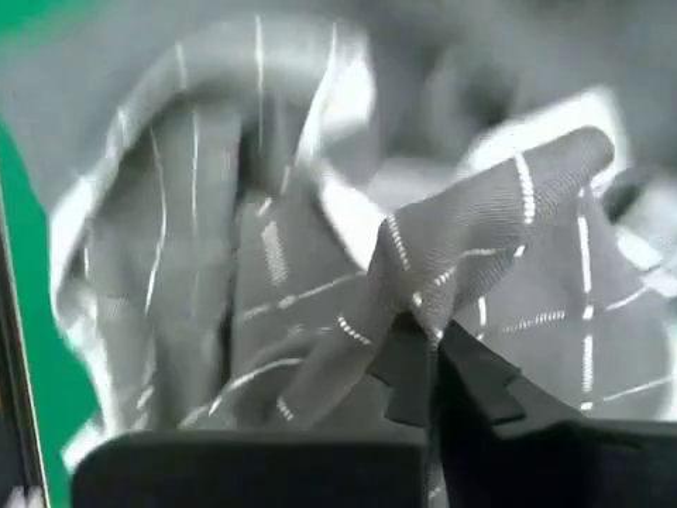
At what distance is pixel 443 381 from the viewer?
0.082 metres

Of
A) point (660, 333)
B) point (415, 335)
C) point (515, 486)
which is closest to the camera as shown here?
point (515, 486)

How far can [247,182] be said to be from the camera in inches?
7.99

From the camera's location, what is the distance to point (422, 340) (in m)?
0.087

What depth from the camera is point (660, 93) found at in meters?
0.176

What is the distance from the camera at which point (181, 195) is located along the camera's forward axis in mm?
205

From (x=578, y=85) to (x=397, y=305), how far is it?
0.145m

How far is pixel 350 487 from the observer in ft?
0.118

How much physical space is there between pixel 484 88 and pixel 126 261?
17.2 cm

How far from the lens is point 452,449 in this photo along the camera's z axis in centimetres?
7.9

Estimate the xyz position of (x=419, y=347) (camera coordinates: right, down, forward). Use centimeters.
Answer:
(1.5, 1.7, 8.4)

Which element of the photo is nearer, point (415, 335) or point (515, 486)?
point (515, 486)

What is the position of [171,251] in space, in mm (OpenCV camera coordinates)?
(-71, -1, 205)

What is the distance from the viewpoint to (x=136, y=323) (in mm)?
207

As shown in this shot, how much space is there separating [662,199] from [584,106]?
4.9 centimetres

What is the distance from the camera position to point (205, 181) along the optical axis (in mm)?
201

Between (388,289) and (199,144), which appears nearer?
(388,289)

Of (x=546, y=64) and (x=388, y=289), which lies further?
(x=546, y=64)

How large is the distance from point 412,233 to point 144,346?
0.149 metres

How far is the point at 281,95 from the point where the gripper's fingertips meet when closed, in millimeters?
130

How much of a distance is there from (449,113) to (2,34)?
0.747 ft

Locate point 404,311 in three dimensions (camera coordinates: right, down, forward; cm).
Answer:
(1.4, 1.2, 9.8)

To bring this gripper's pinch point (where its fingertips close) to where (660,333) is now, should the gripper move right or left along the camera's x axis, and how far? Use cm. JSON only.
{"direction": "right", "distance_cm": 9.0}

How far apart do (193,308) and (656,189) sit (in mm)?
196

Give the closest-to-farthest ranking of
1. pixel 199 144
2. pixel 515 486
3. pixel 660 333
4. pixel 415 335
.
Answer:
pixel 515 486
pixel 415 335
pixel 660 333
pixel 199 144

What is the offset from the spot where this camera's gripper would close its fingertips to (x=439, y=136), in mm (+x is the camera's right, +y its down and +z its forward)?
(21, -68, 80)

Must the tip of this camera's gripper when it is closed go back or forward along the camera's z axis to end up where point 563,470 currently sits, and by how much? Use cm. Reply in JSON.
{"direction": "back", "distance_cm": 6.8}
